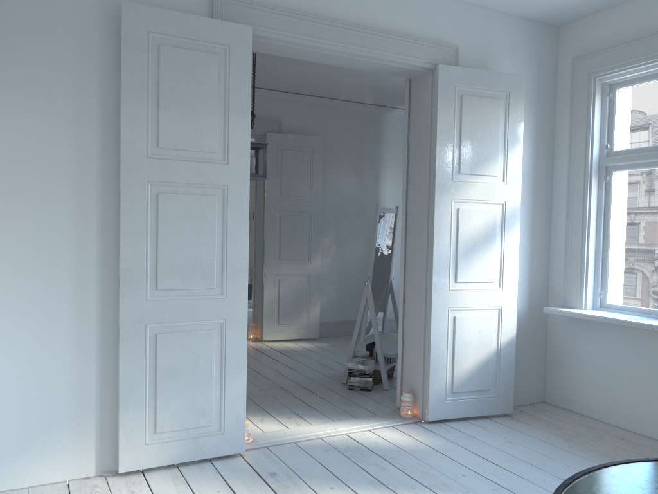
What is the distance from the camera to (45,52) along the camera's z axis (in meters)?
2.68

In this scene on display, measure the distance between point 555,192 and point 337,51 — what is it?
199cm

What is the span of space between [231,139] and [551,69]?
2.59 metres

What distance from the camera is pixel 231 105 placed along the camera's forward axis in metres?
3.03

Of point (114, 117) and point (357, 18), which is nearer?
point (114, 117)

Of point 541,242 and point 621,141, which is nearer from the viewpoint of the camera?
point 621,141

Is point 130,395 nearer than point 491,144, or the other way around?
point 130,395

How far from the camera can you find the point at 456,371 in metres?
3.81

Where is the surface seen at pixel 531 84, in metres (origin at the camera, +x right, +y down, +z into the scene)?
(1.47, -1.25, 4.13)

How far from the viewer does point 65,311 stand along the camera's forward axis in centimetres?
277

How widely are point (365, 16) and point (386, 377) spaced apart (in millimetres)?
2674

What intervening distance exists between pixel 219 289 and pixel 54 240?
837 mm

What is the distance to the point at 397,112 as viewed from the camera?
23.3ft

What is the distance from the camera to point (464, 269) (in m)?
3.80

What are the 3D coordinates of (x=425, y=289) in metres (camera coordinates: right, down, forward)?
(0.64, 0.21, 3.80)

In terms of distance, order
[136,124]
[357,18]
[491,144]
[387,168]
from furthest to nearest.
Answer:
[387,168]
[491,144]
[357,18]
[136,124]

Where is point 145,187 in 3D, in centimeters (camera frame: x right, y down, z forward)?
(-92, -35, 285)

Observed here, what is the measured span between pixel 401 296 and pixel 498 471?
54.1 inches

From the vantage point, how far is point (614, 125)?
153 inches

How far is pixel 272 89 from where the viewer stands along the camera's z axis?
248 inches

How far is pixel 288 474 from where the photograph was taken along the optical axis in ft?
9.64

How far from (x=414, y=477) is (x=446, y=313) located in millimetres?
1180

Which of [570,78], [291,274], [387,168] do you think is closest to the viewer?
[570,78]
